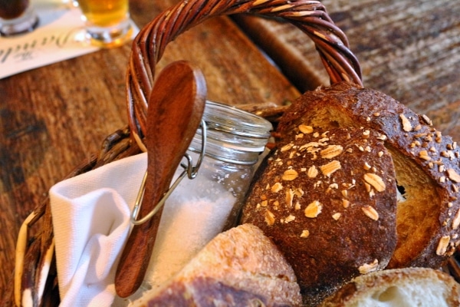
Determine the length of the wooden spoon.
0.150 m
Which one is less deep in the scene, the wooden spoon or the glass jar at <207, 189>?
the wooden spoon
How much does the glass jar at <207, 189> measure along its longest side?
0.158 m
